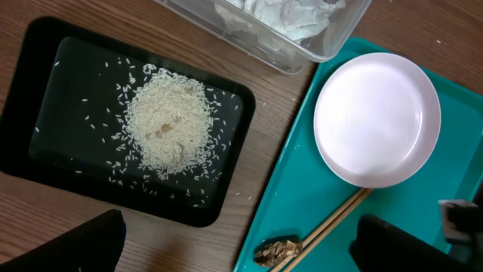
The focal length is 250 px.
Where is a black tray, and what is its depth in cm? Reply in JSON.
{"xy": [44, 156], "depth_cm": 31.6}
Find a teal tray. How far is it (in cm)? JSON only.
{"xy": [306, 192], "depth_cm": 35.5}
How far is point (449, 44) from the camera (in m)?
0.362
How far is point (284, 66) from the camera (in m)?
0.333
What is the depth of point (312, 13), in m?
0.286
